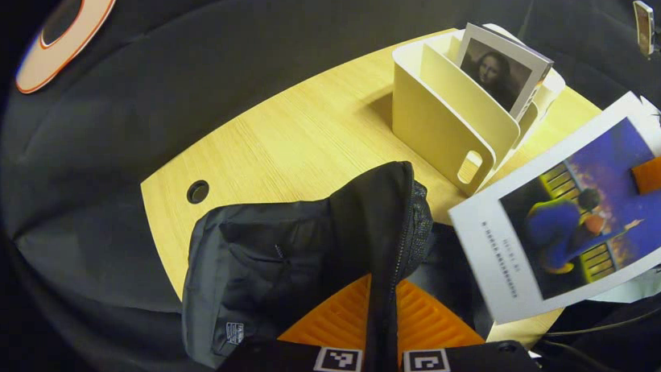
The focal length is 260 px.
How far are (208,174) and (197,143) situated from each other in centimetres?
12.2

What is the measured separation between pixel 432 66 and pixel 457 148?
0.188 m

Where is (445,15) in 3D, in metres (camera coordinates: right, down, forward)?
(0.348, -0.649, 0.614)

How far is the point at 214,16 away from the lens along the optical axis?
1.075 ft

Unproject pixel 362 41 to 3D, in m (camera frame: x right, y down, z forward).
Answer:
(0.069, -0.445, 0.595)

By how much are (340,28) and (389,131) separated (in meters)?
0.319

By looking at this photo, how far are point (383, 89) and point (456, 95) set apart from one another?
0.770ft

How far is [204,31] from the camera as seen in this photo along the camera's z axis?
1.134ft

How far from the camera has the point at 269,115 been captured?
0.598 m

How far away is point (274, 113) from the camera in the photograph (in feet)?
1.961

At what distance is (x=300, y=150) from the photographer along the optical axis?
0.532 metres

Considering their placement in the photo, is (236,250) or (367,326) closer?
(367,326)

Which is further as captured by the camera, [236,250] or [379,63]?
[379,63]

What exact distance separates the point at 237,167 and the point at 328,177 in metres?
0.205

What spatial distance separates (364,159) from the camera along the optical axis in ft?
1.638

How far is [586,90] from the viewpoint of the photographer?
0.667 meters

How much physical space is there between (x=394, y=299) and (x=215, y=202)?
0.482m

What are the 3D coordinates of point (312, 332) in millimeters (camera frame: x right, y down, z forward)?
(-10, 64, 85)

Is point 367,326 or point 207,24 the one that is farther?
point 207,24

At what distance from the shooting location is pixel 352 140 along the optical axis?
1.728 feet

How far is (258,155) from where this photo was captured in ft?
1.786

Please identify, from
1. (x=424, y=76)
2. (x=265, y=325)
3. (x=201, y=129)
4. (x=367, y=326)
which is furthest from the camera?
(x=201, y=129)

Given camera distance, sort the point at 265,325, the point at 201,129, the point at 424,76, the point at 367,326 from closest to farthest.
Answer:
the point at 367,326, the point at 265,325, the point at 424,76, the point at 201,129
